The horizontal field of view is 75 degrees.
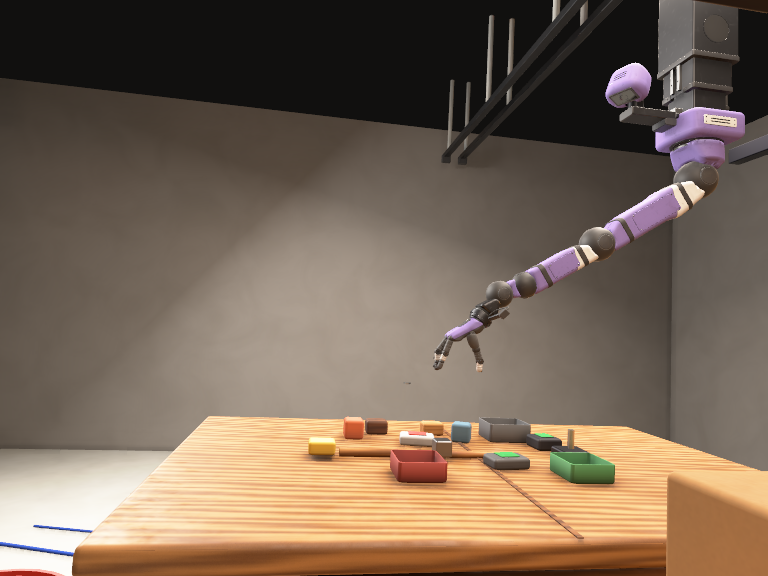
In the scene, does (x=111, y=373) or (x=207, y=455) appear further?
(x=111, y=373)

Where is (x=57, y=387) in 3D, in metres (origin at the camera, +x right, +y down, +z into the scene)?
(-2.379, 0.725, 3.639)

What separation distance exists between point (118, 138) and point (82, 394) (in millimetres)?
1939

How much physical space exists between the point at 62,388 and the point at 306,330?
1804mm

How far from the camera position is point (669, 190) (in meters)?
1.438

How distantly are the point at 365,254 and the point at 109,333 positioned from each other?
2.018 m

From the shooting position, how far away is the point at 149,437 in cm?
371.4

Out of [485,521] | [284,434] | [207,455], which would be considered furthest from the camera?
[284,434]

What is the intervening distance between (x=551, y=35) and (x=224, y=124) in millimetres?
2605

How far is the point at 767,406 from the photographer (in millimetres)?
3487

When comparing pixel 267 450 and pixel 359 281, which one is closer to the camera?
pixel 267 450

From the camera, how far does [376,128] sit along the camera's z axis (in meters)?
4.143

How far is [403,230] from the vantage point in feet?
13.525

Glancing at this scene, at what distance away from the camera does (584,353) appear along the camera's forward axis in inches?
169.39

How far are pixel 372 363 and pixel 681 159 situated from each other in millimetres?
2867

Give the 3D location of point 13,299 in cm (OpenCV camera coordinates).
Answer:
(-269.4, 8.4, 363.1)

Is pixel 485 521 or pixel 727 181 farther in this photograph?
pixel 727 181

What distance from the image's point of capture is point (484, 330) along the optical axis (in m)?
4.175

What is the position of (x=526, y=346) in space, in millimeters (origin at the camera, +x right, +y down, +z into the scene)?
(1205, 495, 4224)

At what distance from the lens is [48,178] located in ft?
12.211

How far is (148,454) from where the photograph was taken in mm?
3611

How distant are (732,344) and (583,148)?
78.31 inches

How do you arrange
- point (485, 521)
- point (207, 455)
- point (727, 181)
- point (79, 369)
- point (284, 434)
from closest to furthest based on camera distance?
point (485, 521), point (207, 455), point (284, 434), point (79, 369), point (727, 181)
